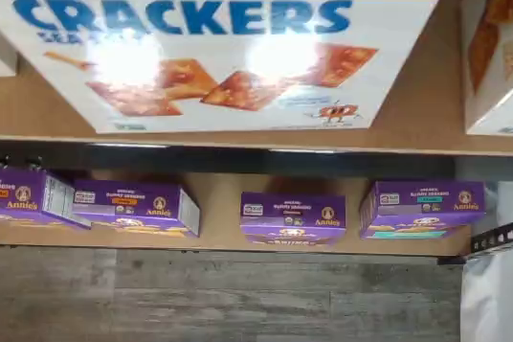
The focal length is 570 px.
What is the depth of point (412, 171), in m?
0.336
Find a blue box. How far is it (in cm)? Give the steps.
Pixel: (217, 34)
Endpoints: (13, 45), (412, 45)
Apparent span = 412 - 13 = 399 px
True span: about 14.0 cm
Depth = focal length * true span / apparent span = 570 * 14.0 / 399 = 20.0 cm
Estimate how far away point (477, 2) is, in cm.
28.2
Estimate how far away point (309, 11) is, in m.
0.178
